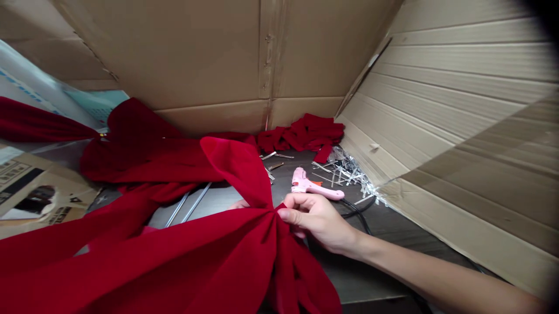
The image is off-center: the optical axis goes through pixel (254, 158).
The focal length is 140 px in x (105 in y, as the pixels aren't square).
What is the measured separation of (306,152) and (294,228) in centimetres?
33.1

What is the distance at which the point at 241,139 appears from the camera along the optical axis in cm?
49.6

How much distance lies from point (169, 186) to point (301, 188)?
0.294 meters

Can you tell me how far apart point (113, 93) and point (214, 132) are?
0.840 ft

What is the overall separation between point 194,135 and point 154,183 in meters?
0.208

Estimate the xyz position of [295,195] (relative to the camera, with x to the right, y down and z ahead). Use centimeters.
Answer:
(5.7, 6.8, 19.7)

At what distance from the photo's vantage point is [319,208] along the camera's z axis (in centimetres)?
18.4

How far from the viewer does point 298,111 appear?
477 mm

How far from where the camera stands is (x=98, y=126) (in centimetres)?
40.3

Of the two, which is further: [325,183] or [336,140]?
[336,140]

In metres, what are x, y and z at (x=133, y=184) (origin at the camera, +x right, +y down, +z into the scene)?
(-0.290, 0.080, 0.336)

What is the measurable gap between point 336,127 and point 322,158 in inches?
5.50

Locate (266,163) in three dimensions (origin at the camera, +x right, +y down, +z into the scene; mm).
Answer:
(32, 16, 410)

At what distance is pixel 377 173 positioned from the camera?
0.328m

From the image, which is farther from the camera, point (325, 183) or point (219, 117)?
point (219, 117)

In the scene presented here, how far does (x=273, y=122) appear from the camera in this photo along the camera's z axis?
51.0 cm

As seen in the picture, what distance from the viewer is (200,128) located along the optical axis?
0.425 m

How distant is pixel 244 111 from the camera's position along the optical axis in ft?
1.430

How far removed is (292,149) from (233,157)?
303 millimetres

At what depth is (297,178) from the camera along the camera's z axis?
0.330m
